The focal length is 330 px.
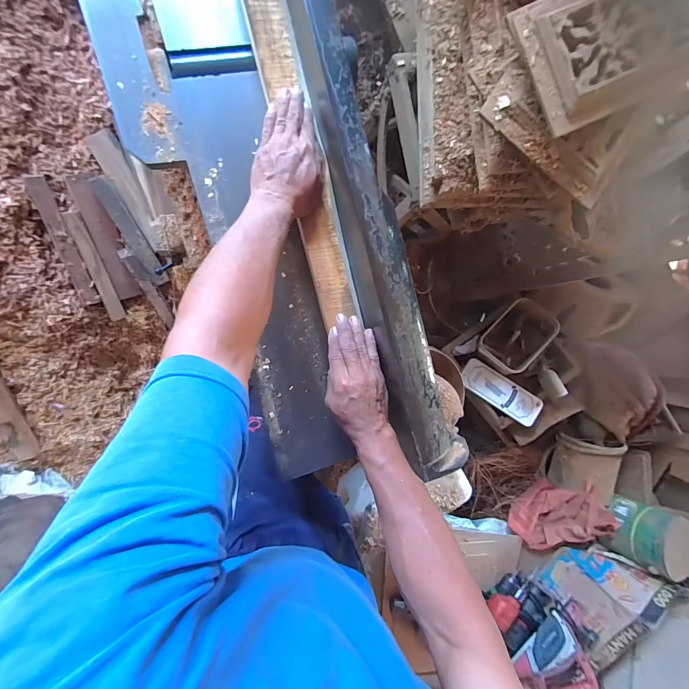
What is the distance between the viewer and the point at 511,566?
101.8cm

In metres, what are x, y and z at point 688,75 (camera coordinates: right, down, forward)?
(0.822, -0.642, 0.797)

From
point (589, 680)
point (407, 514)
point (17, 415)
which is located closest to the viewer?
point (407, 514)

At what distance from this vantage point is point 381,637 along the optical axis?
28.5 centimetres

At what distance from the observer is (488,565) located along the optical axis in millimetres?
1008

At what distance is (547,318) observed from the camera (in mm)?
1050

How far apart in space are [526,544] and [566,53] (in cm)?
123.4

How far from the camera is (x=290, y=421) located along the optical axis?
1.696 feet

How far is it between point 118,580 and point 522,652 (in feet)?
4.139

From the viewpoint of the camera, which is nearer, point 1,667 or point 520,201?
point 1,667

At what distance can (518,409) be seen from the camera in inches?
41.94

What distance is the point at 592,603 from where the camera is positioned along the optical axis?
0.986 m

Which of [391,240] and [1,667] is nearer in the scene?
[1,667]

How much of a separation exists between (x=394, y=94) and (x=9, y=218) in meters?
0.955

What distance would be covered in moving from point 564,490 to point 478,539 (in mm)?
325

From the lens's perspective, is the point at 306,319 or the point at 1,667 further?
the point at 306,319

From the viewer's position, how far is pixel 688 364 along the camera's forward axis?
105.9 cm

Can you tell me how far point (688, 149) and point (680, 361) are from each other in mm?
644

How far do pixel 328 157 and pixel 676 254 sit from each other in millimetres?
1098

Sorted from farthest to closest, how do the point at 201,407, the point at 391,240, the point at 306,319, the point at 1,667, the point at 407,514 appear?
the point at 306,319
the point at 391,240
the point at 407,514
the point at 201,407
the point at 1,667

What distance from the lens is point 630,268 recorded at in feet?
3.724

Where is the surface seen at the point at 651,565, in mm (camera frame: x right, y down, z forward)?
(900, 647, 980)

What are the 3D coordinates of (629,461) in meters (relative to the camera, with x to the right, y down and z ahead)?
(0.992, 0.407, 1.160)
